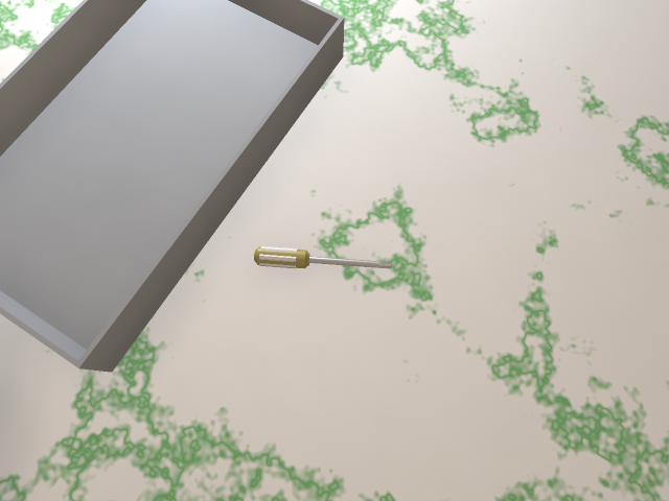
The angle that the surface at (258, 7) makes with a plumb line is 0°.
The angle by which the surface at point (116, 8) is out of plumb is 0°.
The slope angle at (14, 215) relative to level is 0°.
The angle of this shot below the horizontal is 72°.
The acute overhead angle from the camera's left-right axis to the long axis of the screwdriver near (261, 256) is 4°.
